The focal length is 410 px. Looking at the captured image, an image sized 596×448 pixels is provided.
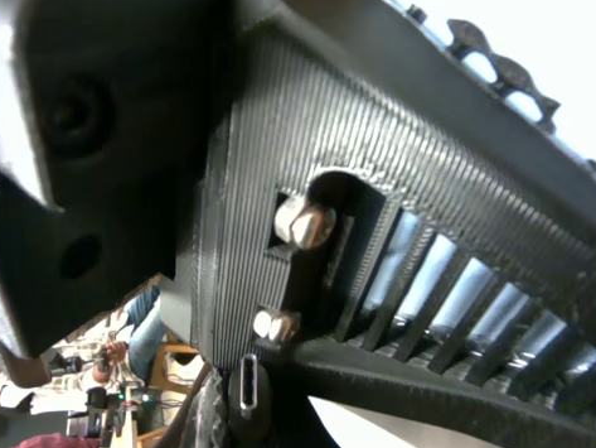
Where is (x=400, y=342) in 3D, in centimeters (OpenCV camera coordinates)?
(1.5, 1.8, 6.3)

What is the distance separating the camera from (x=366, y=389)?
6.5 cm

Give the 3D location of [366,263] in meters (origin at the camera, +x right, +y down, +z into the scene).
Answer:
(0.009, 0.005, 0.058)

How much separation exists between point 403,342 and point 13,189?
2.16 inches

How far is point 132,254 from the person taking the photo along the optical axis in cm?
5.8

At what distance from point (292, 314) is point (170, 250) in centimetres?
2.2

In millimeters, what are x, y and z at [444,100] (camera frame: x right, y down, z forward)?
(14, -12, 42)

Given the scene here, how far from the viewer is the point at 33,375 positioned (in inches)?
2.48

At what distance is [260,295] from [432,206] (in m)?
0.028

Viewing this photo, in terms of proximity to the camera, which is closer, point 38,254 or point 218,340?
point 38,254

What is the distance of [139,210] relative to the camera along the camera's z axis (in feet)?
0.178

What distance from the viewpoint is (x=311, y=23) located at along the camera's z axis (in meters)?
0.039

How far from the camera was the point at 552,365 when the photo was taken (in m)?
0.053

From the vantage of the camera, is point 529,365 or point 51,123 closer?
point 51,123

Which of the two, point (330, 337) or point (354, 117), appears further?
point (330, 337)

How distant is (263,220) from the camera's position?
0.171 ft

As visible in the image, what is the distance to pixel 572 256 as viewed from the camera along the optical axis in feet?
0.137

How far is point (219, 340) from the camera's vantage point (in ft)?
0.233

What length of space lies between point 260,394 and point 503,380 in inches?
1.39

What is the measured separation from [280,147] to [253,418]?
43 mm
